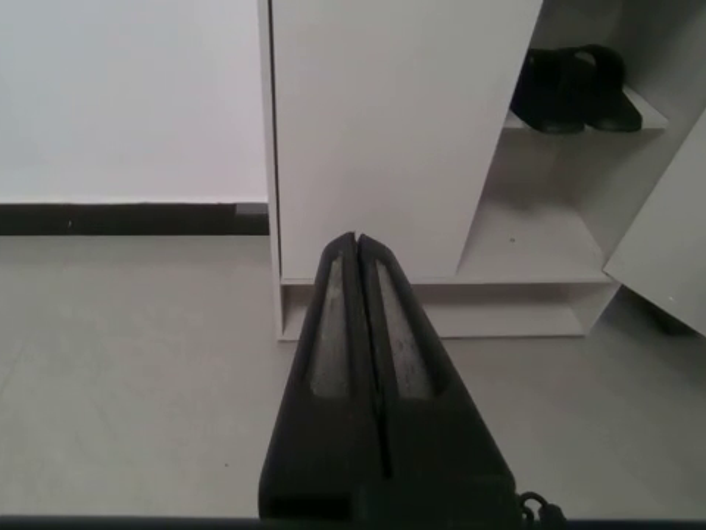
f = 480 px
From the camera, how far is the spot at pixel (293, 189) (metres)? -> The depth of the spot at pixel (293, 189) is 0.530 m.
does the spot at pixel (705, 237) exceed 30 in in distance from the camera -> No.
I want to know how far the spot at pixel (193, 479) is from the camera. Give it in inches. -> Looking through the camera, the spot at pixel (193, 479) is about 23.5 in away.
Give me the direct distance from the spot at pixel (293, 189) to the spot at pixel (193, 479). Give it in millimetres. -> The 3D distance between the spot at pixel (293, 189) and the spot at pixel (193, 479) comes to 388 mm.
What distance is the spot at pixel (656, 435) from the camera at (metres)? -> Looking through the camera, the spot at pixel (656, 435) is about 0.712 m away.
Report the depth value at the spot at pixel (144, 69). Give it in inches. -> The camera is separated from the spot at pixel (144, 69) by 27.1 in.
